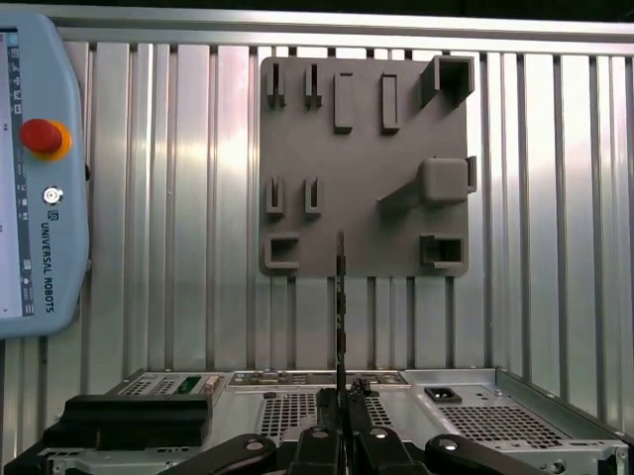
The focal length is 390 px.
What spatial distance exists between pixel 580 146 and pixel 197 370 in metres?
0.45

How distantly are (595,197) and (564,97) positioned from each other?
4.33 inches

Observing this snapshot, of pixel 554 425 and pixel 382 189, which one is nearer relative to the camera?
pixel 554 425

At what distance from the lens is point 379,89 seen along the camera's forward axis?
1.281 ft

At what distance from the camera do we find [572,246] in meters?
0.40

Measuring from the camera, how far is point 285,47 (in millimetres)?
394

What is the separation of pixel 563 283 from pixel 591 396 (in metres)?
0.12

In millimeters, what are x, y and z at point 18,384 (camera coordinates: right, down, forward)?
(-282, 135, 368)

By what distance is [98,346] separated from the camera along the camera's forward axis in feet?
1.23

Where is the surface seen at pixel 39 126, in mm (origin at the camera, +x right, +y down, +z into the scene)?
(-234, -99, 328)

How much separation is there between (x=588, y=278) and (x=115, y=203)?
48.3 cm

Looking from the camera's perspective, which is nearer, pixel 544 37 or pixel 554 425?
pixel 554 425

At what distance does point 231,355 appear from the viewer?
1.250 ft

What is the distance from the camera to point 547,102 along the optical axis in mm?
406

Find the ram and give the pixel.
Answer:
[340,287]

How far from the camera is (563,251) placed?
40.0 cm

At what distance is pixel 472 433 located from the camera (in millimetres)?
262

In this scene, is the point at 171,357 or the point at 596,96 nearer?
the point at 171,357

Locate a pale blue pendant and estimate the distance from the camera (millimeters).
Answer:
(41, 168), 346 millimeters
